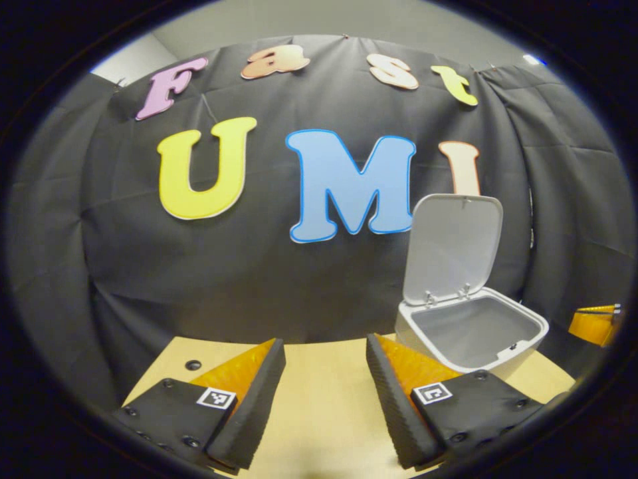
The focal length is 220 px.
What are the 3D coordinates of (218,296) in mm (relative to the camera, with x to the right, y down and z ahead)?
(-299, 191, 565)

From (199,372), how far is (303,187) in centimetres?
67.3

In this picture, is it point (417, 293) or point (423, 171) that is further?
point (423, 171)

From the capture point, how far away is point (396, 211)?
559 millimetres

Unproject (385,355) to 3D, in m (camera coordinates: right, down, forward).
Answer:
(0.041, 0.082, 0.110)

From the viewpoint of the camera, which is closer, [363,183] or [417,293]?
[417,293]

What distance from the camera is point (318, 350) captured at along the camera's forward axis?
0.579m

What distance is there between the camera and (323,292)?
57.9 centimetres

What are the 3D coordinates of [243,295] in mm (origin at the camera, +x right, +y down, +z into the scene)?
(-219, 183, 569)

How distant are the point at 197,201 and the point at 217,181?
8.7 centimetres

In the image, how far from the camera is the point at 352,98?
1.679 ft

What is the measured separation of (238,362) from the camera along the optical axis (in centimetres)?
10.3

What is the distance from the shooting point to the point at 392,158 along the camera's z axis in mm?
537

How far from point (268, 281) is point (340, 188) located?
0.347 meters

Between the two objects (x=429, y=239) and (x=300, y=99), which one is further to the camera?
(x=300, y=99)

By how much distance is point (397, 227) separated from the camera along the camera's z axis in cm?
56.4

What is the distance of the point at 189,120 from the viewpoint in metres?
0.490

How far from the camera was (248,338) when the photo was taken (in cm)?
59.3

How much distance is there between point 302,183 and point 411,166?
326 mm

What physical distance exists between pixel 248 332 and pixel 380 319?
422mm

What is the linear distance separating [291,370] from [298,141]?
0.718 metres
